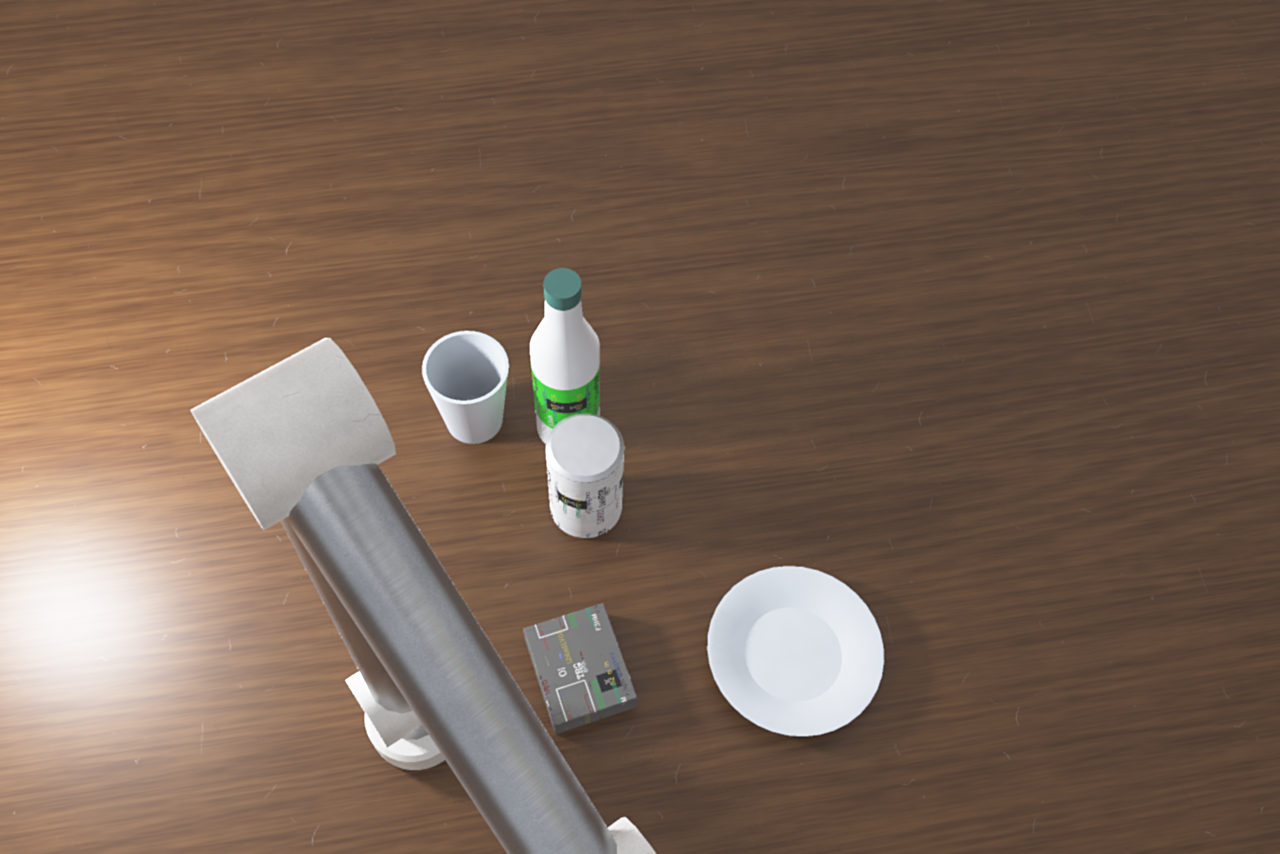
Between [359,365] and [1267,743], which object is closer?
[1267,743]

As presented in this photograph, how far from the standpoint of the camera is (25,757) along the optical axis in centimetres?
101.3

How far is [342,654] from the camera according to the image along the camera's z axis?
1.06 metres

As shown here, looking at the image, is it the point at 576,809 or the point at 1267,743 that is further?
the point at 1267,743

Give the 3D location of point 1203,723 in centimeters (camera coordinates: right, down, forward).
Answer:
(48.5, 25.5, 105.8)

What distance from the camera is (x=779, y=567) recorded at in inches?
43.17

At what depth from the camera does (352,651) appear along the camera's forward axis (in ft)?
2.60

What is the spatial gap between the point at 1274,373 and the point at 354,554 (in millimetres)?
1040

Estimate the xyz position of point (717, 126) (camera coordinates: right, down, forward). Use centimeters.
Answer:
(8.7, -33.6, 137.3)

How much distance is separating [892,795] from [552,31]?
3.046 ft

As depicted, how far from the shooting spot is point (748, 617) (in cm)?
108.4

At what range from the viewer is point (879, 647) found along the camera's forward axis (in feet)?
3.49

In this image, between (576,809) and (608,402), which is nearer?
(576,809)

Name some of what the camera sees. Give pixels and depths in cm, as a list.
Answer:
- can (585,474): 102.0 cm
- plate (795,651): 107.4 cm

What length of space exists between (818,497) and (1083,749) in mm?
314

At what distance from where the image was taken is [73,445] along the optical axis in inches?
45.45

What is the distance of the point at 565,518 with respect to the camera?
109.5cm

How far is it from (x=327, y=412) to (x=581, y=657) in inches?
22.10
